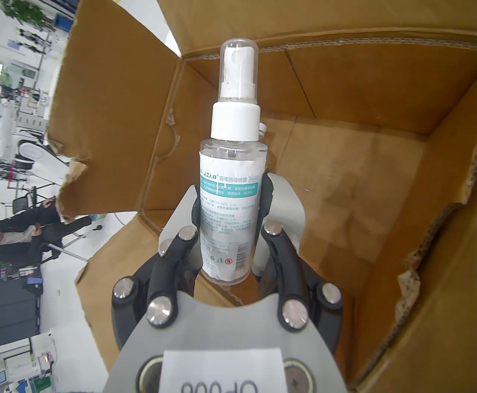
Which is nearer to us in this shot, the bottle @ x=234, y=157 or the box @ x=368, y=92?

The bottle.

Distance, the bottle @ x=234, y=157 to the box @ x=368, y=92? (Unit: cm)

16.9 centimeters.

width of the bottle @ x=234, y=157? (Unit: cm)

3.5 centimeters.

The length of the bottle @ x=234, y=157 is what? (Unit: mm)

138 millimeters.

